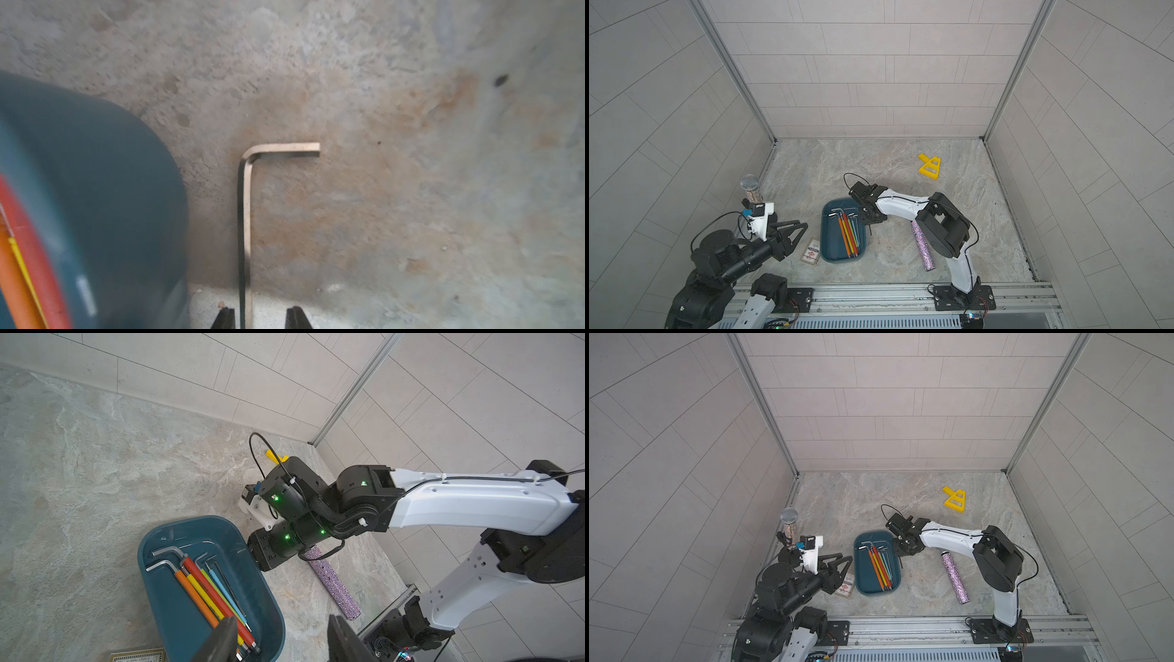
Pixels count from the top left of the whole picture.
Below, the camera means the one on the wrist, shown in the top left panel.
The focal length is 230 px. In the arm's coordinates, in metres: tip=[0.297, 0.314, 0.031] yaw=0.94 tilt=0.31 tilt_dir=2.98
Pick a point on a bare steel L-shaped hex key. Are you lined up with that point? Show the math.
Bare steel L-shaped hex key: at (245, 232)
Spot straight below the gripper: (267, 293)
Error right in the image ≈ -0.010 m
Error up in the image ≈ 0.027 m
Image right, in the arm's axes = (cos(yaw), sin(yaw)) = (cos(0.94), sin(0.94)) = (0.590, 0.808)
Image up, in the arm's axes = (-sin(yaw), cos(yaw)) = (-0.808, 0.590)
Move = error right × image right + error up × image up = -0.010 × (0.590, 0.808) + 0.027 × (-0.808, 0.590) = (-0.028, 0.008) m
New position = tip + move = (0.297, 0.314) + (-0.028, 0.008) = (0.269, 0.322) m
Length of the move = √((-0.028)² + 0.008²) = 0.029 m
Lined up (within 0.02 m)? 0.029 ≥ 0.02, so no
